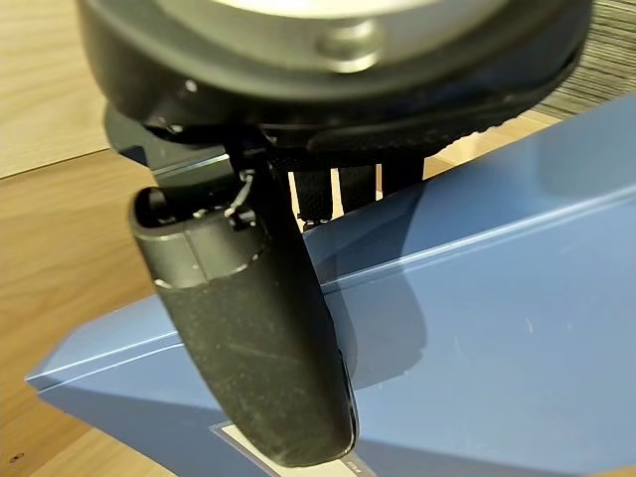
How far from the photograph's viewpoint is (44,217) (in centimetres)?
23.9

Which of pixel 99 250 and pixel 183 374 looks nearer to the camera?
pixel 183 374

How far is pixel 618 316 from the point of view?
9.2 cm

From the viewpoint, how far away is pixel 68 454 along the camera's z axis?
13.53 inches

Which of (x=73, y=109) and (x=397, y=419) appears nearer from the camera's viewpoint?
(x=397, y=419)

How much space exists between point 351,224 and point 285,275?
0.05 metres

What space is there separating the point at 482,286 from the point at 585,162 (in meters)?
0.04

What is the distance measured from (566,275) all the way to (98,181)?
317mm

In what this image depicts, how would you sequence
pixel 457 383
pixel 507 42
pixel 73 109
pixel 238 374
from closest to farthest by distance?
pixel 507 42 → pixel 238 374 → pixel 457 383 → pixel 73 109

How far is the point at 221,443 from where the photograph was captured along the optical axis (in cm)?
17.4

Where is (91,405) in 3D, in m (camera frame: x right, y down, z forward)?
(-0.116, 0.081, 0.155)

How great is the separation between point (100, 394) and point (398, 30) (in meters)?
0.19

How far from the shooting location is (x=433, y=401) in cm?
12.8

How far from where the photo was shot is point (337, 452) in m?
0.08

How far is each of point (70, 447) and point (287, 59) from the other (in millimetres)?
491

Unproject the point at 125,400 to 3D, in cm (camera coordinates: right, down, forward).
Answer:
(-9.5, 7.6, 15.0)

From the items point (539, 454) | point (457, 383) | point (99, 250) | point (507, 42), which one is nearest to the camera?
point (507, 42)

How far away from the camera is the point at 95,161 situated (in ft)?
0.82

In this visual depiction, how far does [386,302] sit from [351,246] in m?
0.02

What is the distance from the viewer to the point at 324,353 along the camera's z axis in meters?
0.07

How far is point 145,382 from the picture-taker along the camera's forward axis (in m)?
0.14

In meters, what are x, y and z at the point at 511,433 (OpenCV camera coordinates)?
(0.093, 0.088, 0.143)

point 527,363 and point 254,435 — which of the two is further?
point 527,363
